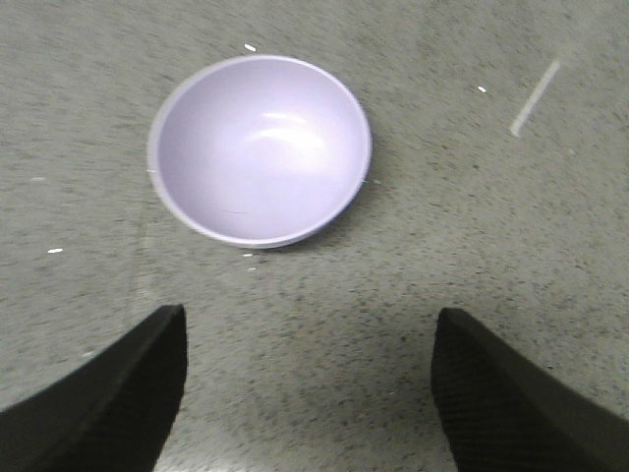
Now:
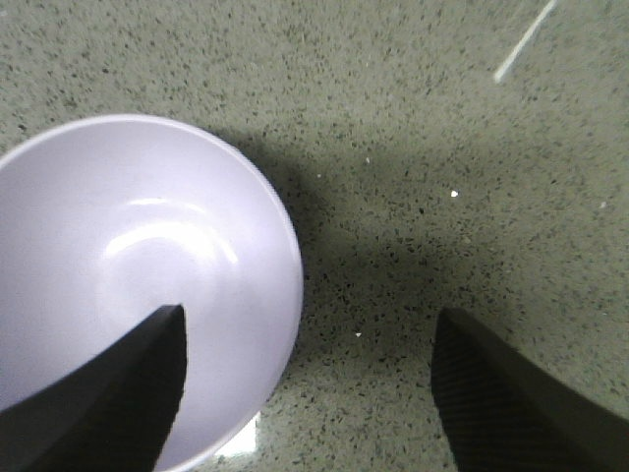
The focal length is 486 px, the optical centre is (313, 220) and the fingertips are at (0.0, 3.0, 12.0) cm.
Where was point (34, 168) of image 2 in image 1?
[222, 81]
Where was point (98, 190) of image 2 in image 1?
[254, 105]
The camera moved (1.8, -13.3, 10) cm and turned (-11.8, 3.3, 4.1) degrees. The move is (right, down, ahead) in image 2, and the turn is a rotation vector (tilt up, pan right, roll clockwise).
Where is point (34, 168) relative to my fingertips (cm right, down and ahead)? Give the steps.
Match in image 1: (222, 81)
Lens distortion: small
With the camera's turn undone = (222, 81) rotated by (11.8, -3.3, -4.1) degrees = (169, -30)
Disparity in y = -30 − 168 = -198 px
Pixels from centre = -30 − 220 = -250 px
Depth = (focal length × move down − pixels from centre × move ahead) ÷ disparity = (486 × (-13.3) − (-250) × 10) ÷ (-198) = (-6463.8 − (-2500)) ÷ (-198) = -3963.8 ÷ (-198) = 20.0 cm
Right of the camera = (x − centre x) × depth ÷ focal length = (34 − 313) × 20.0 ÷ 486 = -11.5 cm
Down from the camera = (y − centre y) × depth ÷ focal length = (168 − 220) × 20.0 ÷ 486 = -2.1 cm
From the fingertips = (right, down, depth) − fingertips = (-11.5, -2.1, 20.0) − (0.0, 3.0, 12.0) = (-11.5, -5.1, 8.0) cm
Is that point where the fingertips would close? no
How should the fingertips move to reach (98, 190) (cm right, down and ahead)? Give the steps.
Match in image 1: (254, 105)
Lens distortion: small
With the camera's turn undone = (254, 105) rotated by (11.8, -3.3, -4.1) degrees = (207, -3)
Disparity in y = -3 − 190 = -193 px
Pixels from centre = -3 − 220 = -223 px
Depth = (focal length × move down − pixels from centre × move ahead) ÷ disparity = (486 × (-13.3) − (-223) × 10) ÷ (-193) = (-6463.8 − (-2230)) ÷ (-193) = -4233.8 ÷ (-193) = 21.9 cm
Right of the camera = (x − centre x) × depth ÷ focal length = (98 − 313) × 21.9 ÷ 486 = -9.7 cm
Down from the camera = (y − centre y) × depth ÷ focal length = (190 − 220) × 21.9 ÷ 486 = -1.4 cm
From the fingertips = (right, down, depth) − fingertips = (-9.7, -1.4, 21.9) − (0.0, 3.0, 12.0) = (-9.7, -4.4, 9.9) cm
Is that point where the fingertips would close? no
